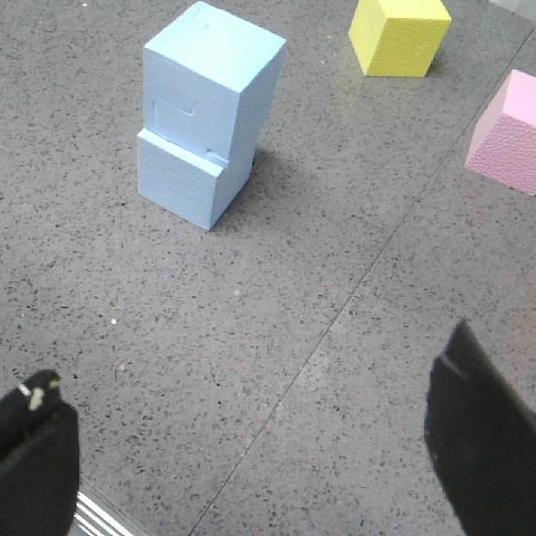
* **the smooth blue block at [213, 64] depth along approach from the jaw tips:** 8.7 in.
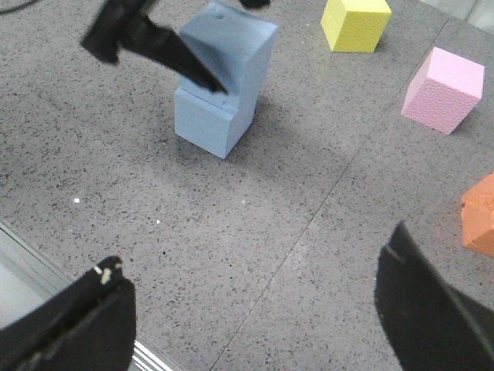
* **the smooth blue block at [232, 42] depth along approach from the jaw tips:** 8.8 in.
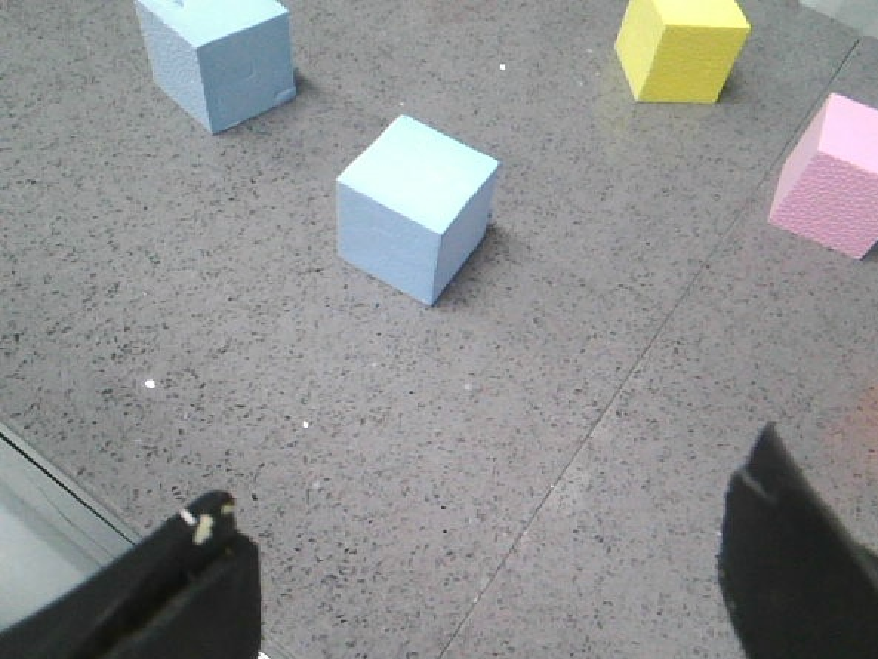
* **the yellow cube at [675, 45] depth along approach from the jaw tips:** 16.4 in.
